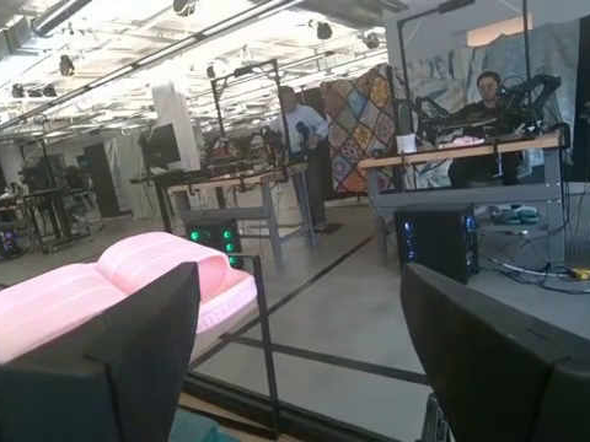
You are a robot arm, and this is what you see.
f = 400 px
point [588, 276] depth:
256cm.
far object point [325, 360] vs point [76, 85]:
Point [76, 85].
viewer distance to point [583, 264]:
269cm.
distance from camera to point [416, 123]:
318cm.
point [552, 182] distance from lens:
281cm.
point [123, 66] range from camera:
500cm.
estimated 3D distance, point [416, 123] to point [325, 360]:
199cm.
